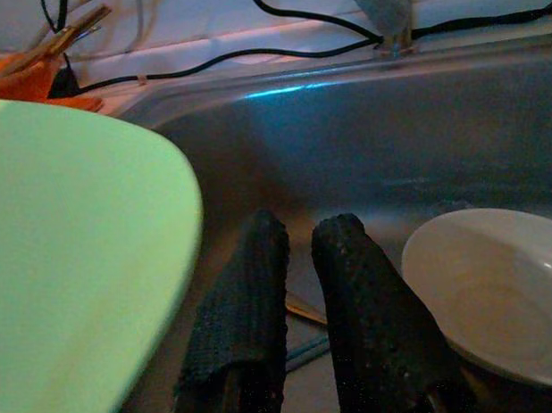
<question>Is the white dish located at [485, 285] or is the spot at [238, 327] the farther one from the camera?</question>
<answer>I think the white dish located at [485, 285].</answer>
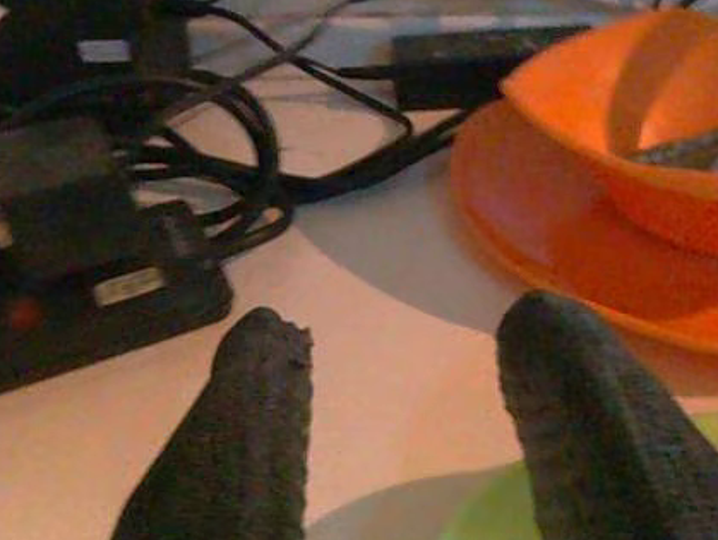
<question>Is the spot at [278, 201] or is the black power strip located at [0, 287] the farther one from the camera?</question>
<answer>I think the spot at [278, 201].</answer>
